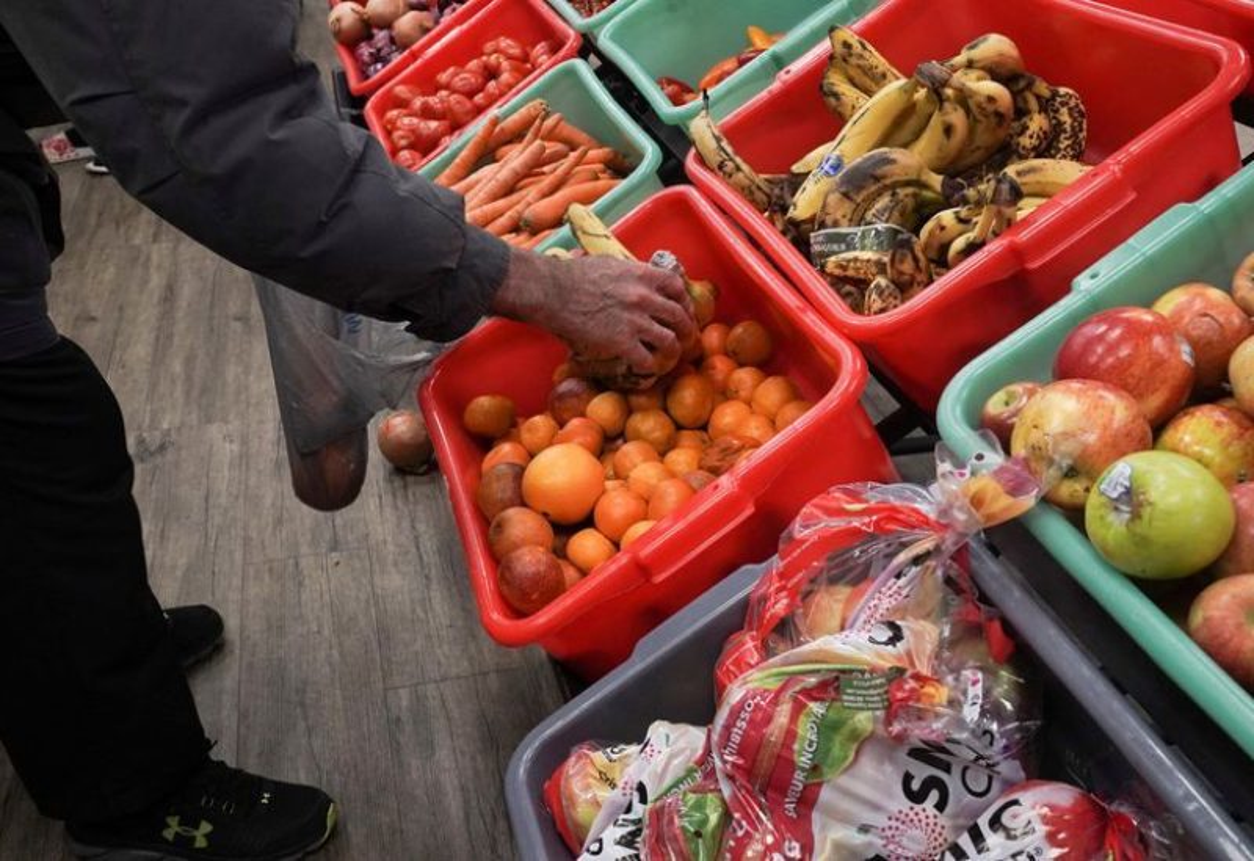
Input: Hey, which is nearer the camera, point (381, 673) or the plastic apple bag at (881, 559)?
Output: the plastic apple bag at (881, 559)
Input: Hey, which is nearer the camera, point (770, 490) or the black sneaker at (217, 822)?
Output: point (770, 490)
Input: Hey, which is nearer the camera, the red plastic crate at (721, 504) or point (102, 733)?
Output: the red plastic crate at (721, 504)
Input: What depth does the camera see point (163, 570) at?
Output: approx. 2354mm
